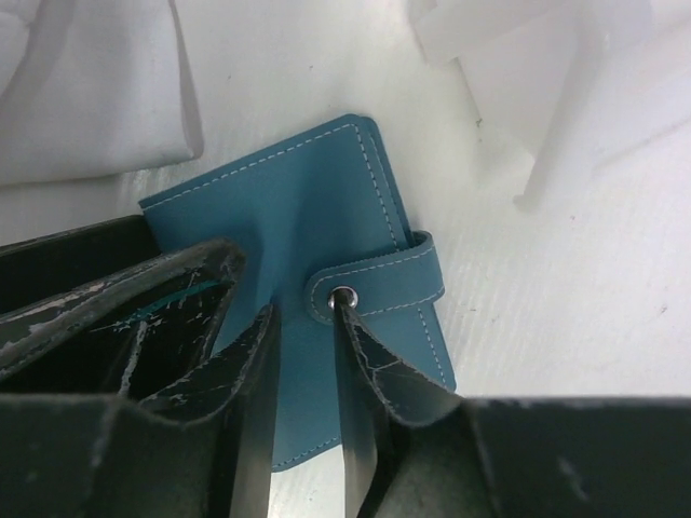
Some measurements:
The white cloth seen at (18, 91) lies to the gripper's left.
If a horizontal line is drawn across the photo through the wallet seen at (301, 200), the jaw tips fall below it.
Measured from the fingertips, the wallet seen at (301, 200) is 3.6 cm away.
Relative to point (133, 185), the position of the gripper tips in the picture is lower.
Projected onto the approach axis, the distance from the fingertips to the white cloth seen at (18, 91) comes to 4.2 cm.
